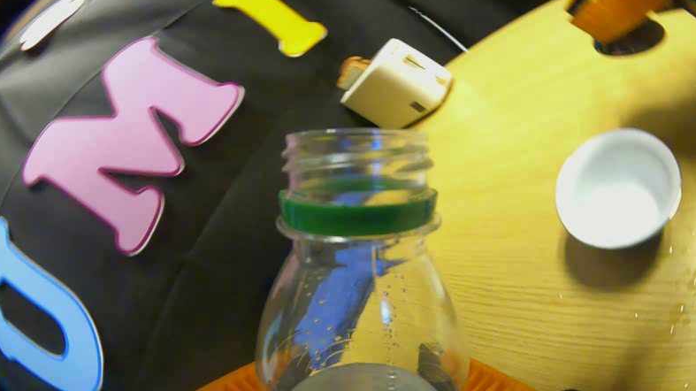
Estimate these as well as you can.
Please identify which of the spot at pixel [517, 141] and the spot at pixel [356, 151] is nearest the camera.
[1] the spot at pixel [356, 151] [2] the spot at pixel [517, 141]

1

What's the z-distance of the spot at pixel [536, 323] from the camera?
[1] 30.4 cm [2] 14.3 cm [3] 3.1 cm [4] 6.7 cm

2

Estimate depth: the spot at pixel [327, 92].
[1] 51.0 cm [2] 23.4 cm

1

